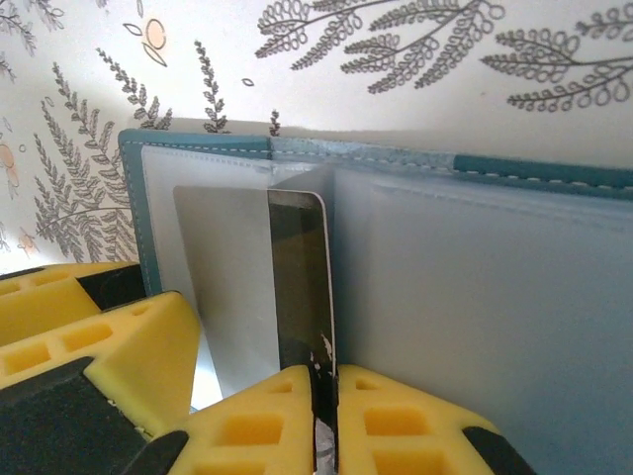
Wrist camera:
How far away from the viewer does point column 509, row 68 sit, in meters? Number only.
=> 0.062
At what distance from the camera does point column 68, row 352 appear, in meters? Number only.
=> 0.084
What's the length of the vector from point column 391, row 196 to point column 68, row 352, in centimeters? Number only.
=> 7.7
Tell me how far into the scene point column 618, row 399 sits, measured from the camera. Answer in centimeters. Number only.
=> 6.1
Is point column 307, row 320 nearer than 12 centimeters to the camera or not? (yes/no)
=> Yes.
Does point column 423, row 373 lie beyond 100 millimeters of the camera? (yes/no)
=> No.
